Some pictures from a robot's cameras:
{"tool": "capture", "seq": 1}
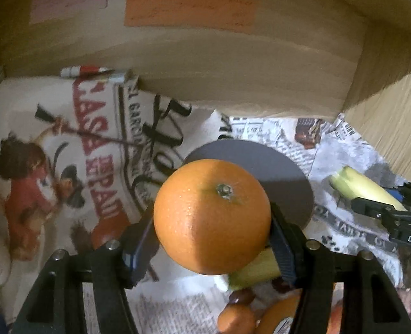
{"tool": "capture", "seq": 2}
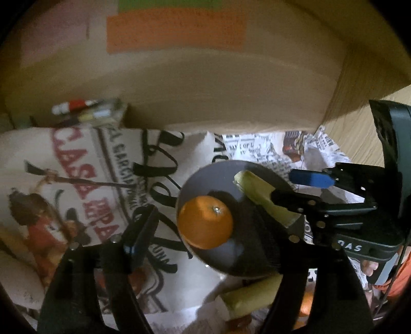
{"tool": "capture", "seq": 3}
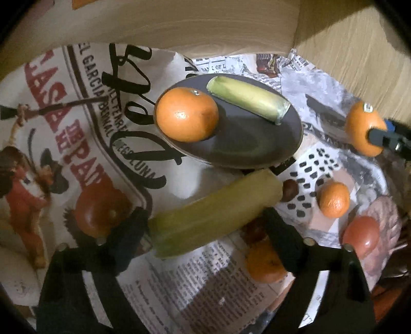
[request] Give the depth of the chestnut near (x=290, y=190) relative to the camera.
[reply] 0.136m
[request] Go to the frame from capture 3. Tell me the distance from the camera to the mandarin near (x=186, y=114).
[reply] 0.131m
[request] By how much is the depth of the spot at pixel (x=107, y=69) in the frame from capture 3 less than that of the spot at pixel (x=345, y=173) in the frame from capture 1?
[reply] 0.066m
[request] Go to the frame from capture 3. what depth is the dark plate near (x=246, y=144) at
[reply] 0.170m
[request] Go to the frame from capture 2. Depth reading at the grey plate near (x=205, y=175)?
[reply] 0.253m
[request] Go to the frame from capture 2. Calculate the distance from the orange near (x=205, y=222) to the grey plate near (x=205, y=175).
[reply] 0.108m
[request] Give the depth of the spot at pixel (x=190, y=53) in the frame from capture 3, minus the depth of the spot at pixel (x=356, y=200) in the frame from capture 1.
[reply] 0.082m
